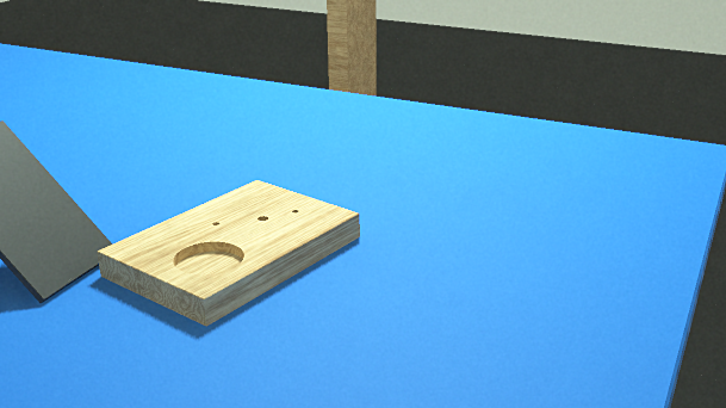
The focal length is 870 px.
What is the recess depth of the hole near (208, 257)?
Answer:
Approx. 0.3 inches
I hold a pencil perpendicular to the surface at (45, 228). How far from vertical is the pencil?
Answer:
Approx. 44 degrees
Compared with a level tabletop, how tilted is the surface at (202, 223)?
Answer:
Approx. 0 degrees
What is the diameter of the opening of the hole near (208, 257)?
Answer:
Approx. 2.0 inches
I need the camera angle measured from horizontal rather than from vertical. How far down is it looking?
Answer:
Approx. 25 degrees
